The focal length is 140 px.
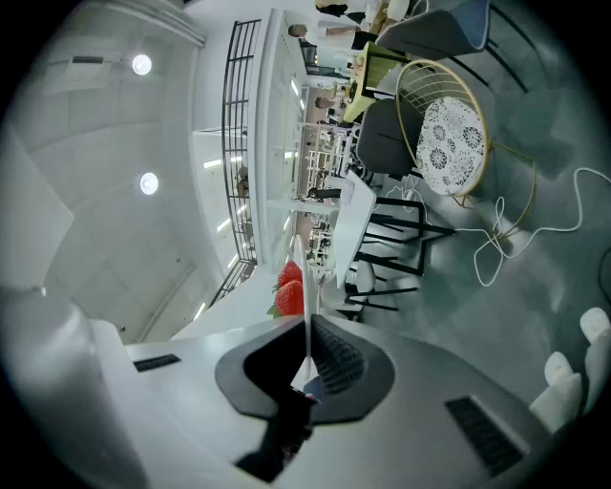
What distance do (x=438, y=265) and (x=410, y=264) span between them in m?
0.33

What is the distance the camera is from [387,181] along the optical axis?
6.051ft

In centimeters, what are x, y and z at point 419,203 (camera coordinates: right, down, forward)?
(100.5, -38.0, 110.0)

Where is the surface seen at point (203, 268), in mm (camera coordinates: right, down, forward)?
(-4945, 1095, 5886)

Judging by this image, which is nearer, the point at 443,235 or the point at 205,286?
the point at 443,235

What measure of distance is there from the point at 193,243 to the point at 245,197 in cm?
323.1

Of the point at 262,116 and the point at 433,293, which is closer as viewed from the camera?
the point at 433,293

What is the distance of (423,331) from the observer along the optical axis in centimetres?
88.1

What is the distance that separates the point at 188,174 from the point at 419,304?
20.311 feet

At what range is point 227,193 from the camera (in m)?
4.00

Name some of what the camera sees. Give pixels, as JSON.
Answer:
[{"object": "strawberries", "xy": [289, 291]}, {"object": "plate", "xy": [307, 303]}]

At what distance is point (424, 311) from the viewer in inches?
36.88

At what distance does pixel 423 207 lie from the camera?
1.11m

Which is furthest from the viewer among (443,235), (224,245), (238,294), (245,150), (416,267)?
(224,245)

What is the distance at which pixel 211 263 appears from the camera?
593.6 centimetres

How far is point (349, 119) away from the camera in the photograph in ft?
5.67

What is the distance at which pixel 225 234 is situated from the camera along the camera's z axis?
728.6cm

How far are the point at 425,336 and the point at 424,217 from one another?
1.02 metres
